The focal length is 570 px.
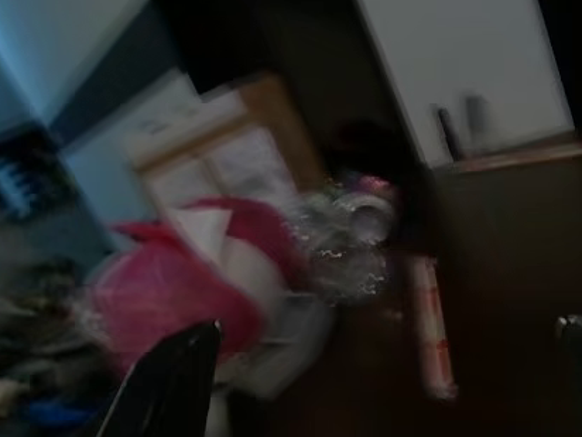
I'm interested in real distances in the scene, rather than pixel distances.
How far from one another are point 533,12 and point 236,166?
465 millimetres

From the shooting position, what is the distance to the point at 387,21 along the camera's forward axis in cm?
89.8

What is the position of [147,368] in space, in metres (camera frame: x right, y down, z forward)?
(-0.022, 0.023, 0.089)

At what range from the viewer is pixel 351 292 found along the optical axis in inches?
21.20

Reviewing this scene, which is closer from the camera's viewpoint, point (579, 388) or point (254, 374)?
point (579, 388)

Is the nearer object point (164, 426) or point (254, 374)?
point (164, 426)

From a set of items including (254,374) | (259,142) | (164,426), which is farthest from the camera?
(259,142)

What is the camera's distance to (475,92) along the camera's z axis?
33.06 inches

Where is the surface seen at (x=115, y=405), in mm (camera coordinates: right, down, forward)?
(-24, 26, 80)

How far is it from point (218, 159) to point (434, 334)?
54.3cm

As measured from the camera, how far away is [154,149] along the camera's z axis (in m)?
0.896

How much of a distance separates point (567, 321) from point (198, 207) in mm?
411

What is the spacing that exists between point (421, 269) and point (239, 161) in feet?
1.358

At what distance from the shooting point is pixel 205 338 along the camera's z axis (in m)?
0.105

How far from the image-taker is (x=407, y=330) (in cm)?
43.0

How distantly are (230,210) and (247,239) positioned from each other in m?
0.030

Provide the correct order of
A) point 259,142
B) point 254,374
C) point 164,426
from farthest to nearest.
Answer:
point 259,142 → point 254,374 → point 164,426

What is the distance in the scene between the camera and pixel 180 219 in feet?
1.560

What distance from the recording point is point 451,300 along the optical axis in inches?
17.38

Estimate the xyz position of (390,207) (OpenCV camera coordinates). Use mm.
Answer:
(122, -14, 688)

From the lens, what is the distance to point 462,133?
87.7cm

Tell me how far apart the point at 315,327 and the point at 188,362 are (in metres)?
0.400
